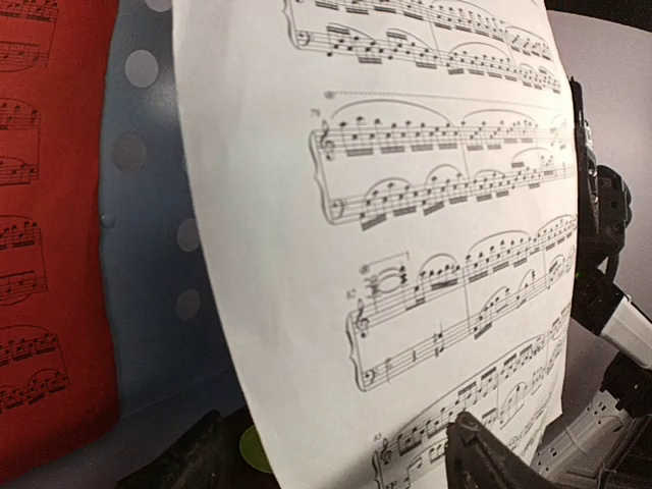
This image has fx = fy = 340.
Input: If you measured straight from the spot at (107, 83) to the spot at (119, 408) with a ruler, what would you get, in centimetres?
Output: 17
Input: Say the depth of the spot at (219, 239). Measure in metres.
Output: 0.07
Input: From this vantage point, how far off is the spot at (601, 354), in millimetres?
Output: 524
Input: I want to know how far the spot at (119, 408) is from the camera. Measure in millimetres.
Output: 151
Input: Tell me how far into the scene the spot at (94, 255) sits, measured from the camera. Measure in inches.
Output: 5
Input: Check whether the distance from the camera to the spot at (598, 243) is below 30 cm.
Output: Yep.
